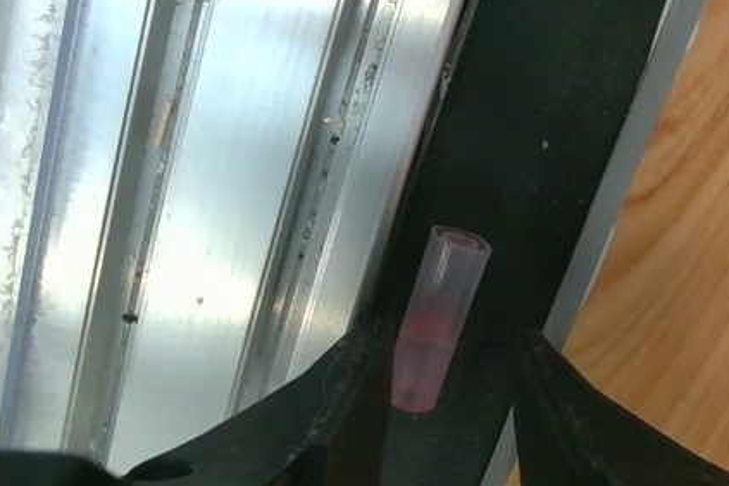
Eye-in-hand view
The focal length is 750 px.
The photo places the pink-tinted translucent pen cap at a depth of 15.3 cm.
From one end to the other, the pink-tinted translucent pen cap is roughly 4.0 cm.
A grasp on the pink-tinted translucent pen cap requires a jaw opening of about 1.2 cm.
